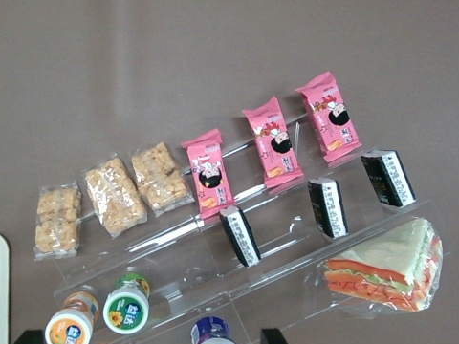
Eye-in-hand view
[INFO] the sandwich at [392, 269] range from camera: 38.5 cm
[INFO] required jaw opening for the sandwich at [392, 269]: 11.2 cm
